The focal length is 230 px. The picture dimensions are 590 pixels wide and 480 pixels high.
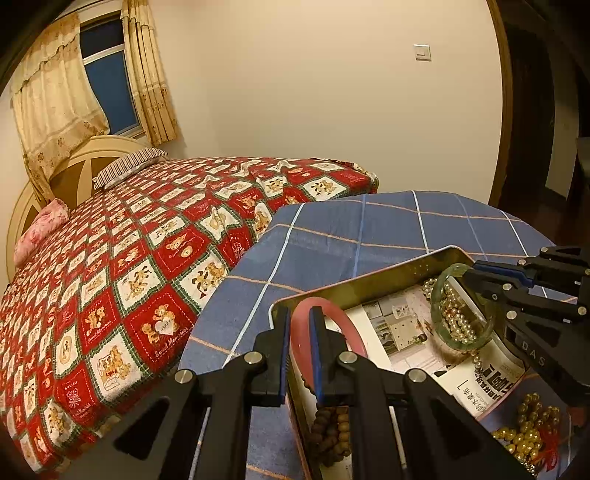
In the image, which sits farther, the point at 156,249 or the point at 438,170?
the point at 438,170

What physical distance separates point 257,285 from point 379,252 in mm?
155

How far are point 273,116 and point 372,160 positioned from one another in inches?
34.22

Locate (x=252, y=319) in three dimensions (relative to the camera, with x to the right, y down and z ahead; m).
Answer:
(-0.045, 0.065, 0.217)

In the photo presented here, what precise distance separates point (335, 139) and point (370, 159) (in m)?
0.282

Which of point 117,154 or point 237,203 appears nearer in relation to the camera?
point 237,203

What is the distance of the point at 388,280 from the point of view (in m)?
0.202

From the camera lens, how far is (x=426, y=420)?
0.137 ft

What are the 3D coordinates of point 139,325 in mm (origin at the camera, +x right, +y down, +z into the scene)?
(-207, 94, 234)

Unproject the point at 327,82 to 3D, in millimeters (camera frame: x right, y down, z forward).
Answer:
(192, -1098, 1139)

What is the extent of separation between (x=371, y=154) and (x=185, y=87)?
75.19 inches

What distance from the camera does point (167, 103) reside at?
4.873 feet

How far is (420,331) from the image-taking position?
7.17 inches

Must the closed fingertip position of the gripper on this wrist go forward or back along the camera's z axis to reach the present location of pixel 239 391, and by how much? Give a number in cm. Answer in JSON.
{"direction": "back", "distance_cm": 7.3}

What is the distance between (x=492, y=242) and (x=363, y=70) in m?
1.275

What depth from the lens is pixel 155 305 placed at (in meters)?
0.258

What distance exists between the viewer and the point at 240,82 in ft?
4.892

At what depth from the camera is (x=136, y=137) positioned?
144.7 cm

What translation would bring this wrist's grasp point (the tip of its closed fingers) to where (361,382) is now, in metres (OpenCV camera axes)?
(0.020, 0.005, -0.069)

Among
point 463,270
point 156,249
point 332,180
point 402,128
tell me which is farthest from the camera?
point 402,128

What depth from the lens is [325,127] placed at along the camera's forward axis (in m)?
1.375

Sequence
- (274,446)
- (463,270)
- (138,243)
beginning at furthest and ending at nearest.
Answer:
(138,243) → (463,270) → (274,446)

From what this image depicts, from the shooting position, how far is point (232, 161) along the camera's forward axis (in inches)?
28.82

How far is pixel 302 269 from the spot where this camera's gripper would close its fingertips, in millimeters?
135

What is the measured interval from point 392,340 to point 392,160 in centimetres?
134.6

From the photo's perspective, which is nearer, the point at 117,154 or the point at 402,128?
the point at 402,128

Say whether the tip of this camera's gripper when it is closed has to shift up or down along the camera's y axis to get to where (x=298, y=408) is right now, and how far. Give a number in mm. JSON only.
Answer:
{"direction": "down", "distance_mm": 73}
